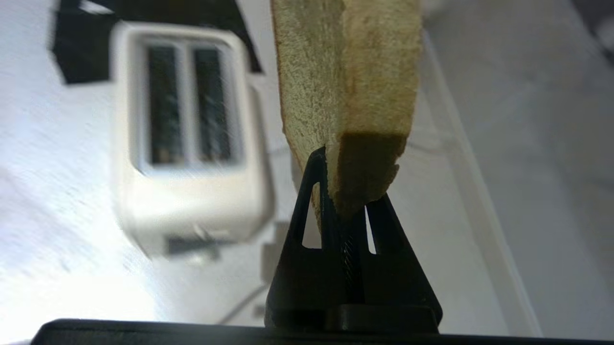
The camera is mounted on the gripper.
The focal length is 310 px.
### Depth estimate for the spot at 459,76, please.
22.5 inches.

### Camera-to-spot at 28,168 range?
13.7 inches.

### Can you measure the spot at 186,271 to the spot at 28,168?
8.3 inches.

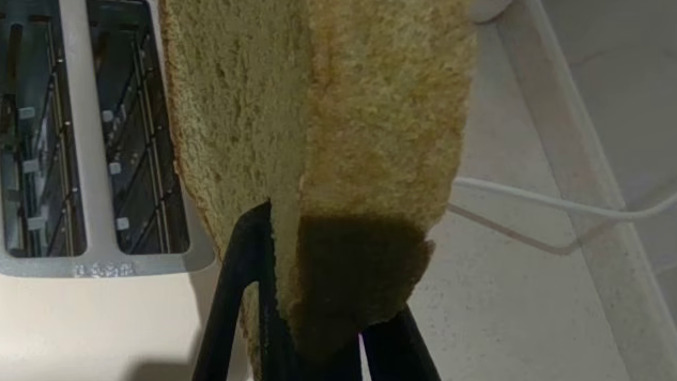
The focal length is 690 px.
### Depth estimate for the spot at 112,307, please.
8.7 inches.

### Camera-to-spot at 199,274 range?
9.6 inches.

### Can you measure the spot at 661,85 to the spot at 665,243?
5.0 inches.

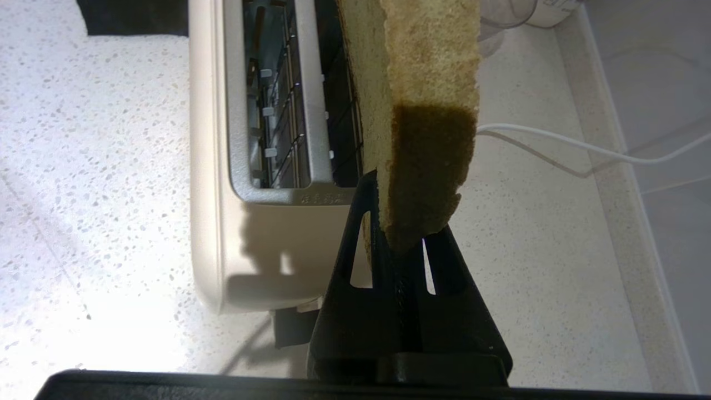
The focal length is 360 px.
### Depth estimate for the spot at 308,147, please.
7.1 inches.

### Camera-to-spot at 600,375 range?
16.6 inches.

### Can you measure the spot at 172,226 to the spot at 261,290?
7.0 inches.

